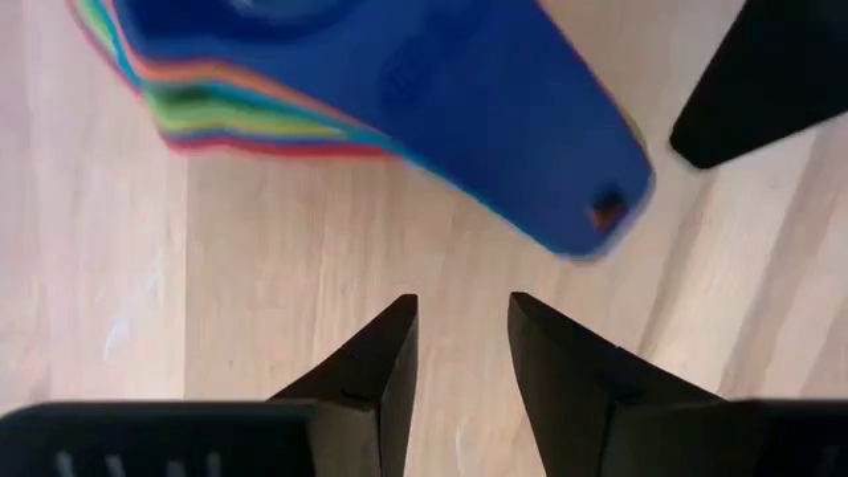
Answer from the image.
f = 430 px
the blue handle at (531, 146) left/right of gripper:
Right.
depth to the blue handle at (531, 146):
0.089 metres.
